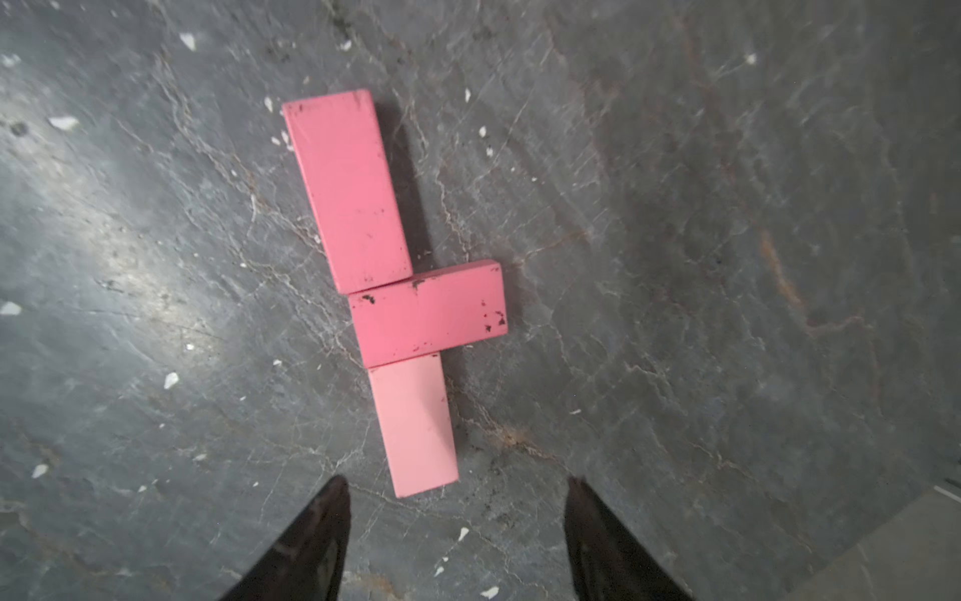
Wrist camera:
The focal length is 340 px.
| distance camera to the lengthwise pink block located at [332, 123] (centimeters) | 11 |
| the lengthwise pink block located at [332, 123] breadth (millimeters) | 27 |
